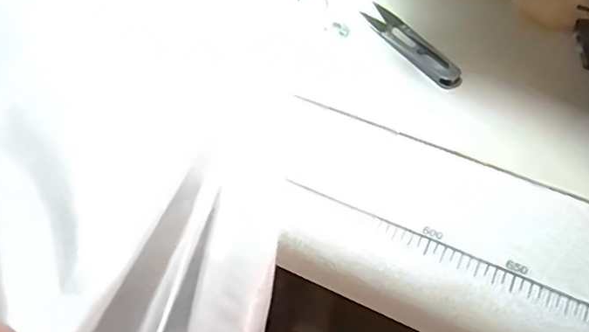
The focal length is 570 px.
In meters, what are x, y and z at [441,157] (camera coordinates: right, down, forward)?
(0.096, -0.005, 0.375)

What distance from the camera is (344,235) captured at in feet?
1.134

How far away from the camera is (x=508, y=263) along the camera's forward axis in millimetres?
329

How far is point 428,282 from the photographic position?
32.7 centimetres

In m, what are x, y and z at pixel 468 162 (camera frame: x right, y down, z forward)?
(0.113, -0.002, 0.374)

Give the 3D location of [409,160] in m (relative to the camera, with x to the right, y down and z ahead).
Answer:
(0.075, -0.004, 0.372)

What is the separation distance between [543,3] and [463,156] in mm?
148

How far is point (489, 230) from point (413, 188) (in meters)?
0.052

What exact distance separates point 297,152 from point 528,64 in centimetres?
18.2

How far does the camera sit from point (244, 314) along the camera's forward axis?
0.355 m

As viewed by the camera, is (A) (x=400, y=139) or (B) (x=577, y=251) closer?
(B) (x=577, y=251)

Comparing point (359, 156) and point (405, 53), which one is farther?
point (405, 53)

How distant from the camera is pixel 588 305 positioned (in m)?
0.313

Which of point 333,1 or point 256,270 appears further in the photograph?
point 333,1

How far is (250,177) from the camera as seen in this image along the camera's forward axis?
35.1cm

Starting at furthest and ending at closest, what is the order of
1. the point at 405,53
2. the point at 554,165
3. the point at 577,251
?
the point at 405,53 > the point at 554,165 > the point at 577,251

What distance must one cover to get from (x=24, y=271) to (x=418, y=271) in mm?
210

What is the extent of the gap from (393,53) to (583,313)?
0.690ft

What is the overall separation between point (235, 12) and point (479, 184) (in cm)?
20.6

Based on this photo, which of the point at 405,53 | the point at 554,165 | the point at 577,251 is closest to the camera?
the point at 577,251

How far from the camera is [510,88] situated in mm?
403

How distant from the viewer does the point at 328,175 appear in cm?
36.1

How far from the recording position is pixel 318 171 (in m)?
0.361
